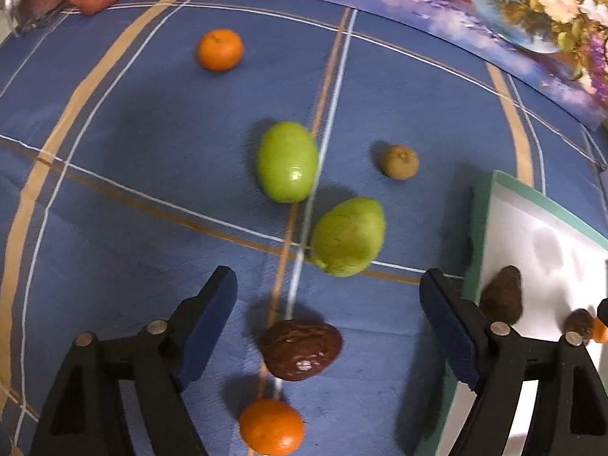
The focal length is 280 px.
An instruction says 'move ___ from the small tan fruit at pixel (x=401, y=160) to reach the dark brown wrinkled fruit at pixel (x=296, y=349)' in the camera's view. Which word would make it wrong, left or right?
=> right
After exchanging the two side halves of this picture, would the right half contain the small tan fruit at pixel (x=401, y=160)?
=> no
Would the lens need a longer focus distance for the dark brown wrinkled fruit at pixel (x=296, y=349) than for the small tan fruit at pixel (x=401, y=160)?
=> no
